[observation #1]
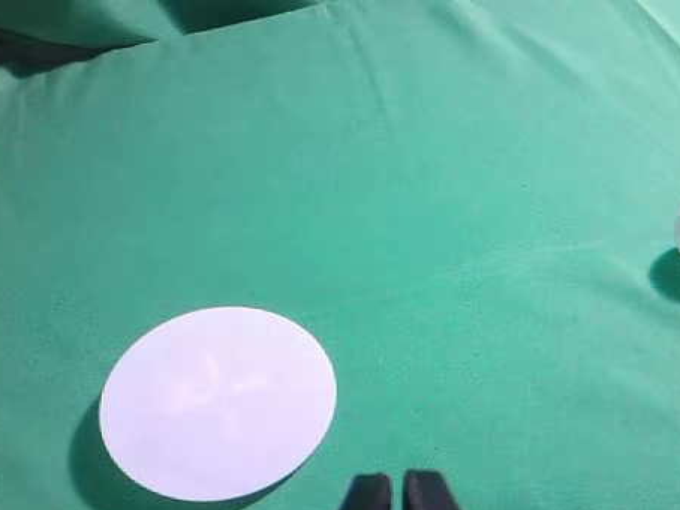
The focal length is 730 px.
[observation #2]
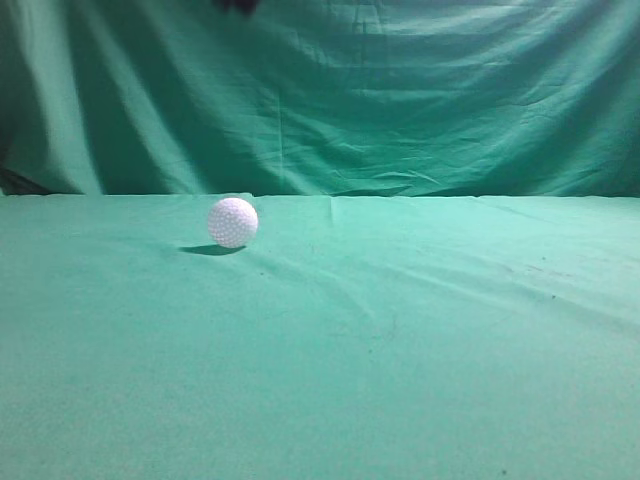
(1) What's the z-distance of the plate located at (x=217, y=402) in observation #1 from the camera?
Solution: 14.9 inches
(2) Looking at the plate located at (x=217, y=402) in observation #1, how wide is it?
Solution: 4.7 inches
